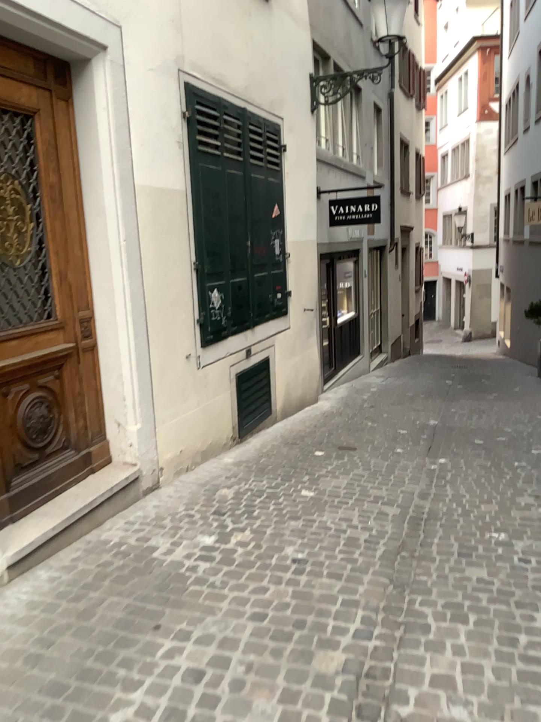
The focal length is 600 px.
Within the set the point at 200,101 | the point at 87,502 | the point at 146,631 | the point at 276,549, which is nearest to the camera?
the point at 146,631

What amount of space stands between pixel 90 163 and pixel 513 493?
11.6 feet

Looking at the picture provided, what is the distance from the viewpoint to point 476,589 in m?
2.85

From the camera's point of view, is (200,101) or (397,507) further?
(200,101)

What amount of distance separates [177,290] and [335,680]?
2.91 metres

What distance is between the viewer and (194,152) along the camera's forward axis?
15.1 feet

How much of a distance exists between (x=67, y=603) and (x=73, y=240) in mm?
2091

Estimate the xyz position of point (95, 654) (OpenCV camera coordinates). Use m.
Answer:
(-0.70, 1.18, 2.39)

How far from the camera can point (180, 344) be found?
4496 mm

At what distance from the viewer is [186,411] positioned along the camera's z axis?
462 centimetres

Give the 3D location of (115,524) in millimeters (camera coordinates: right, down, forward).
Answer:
(-937, 994, 3607)

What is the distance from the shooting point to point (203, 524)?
3645mm

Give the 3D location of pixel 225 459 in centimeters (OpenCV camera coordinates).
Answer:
(-38, 83, 493)

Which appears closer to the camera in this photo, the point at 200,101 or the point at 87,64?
the point at 87,64

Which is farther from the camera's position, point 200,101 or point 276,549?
point 200,101

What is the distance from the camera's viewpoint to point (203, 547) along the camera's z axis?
3340 mm

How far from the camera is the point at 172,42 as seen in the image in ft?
13.9

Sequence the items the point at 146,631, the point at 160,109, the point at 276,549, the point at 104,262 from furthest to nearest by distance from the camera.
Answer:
the point at 160,109 → the point at 104,262 → the point at 276,549 → the point at 146,631

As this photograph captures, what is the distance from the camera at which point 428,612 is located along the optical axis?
266 cm

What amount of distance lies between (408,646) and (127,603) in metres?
1.26

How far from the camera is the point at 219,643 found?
8.07ft

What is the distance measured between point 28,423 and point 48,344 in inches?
18.5

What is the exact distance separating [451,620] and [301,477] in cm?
208
